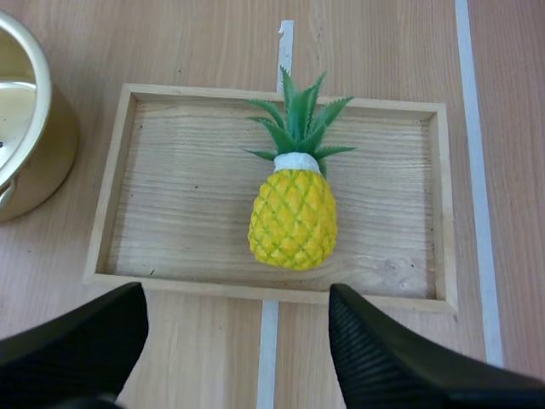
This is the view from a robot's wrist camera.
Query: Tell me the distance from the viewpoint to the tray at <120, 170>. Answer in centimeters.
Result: 25.6 cm.
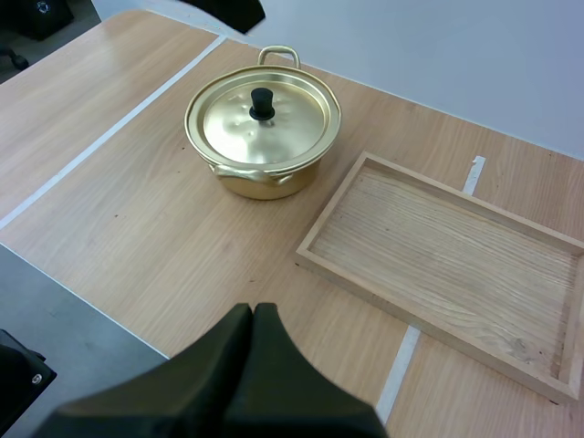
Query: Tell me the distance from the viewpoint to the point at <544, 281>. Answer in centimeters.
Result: 34.8 cm.
